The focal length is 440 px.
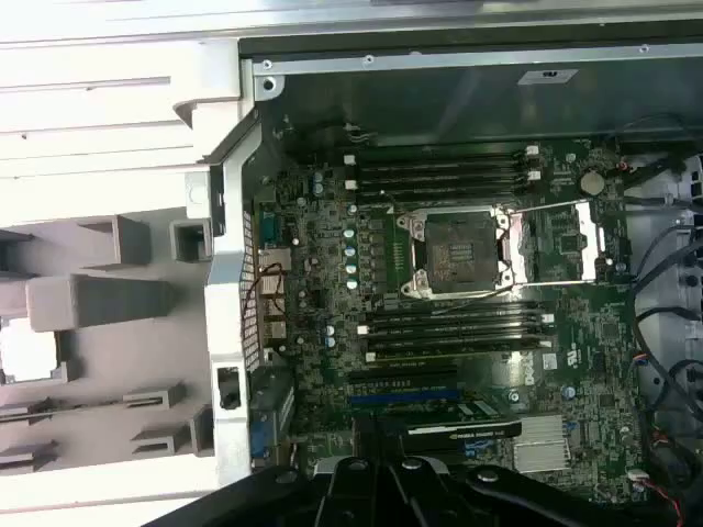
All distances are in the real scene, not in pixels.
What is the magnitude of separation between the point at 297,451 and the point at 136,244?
0.698 feet

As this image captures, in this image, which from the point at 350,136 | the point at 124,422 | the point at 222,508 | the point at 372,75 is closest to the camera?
the point at 222,508

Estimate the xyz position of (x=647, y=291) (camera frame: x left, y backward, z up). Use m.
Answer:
(-0.260, -0.376, -0.019)

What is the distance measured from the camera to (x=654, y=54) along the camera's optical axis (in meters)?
0.22

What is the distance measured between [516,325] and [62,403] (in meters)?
0.38

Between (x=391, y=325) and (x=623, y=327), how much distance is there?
0.642 ft

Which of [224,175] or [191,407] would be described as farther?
[191,407]

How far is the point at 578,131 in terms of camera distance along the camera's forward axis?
356 mm

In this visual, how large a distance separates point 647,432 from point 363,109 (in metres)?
0.34

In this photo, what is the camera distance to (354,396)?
0.35 m

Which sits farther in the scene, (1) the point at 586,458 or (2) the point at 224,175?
(1) the point at 586,458

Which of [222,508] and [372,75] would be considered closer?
[222,508]

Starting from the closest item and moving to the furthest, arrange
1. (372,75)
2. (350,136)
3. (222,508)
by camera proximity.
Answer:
(222,508) → (372,75) → (350,136)

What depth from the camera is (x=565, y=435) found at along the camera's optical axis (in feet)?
1.16

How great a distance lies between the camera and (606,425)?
358 millimetres

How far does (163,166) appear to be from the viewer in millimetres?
378

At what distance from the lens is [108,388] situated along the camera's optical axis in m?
0.36

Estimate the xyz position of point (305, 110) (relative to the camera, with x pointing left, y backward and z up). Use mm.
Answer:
(27, -270, 99)

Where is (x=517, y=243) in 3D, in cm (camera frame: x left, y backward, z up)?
(-13.6, -35.2, 2.2)

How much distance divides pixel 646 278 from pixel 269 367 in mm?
298

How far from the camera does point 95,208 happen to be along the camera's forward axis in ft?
1.23

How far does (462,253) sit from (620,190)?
0.15 meters

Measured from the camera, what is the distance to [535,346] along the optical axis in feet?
1.14
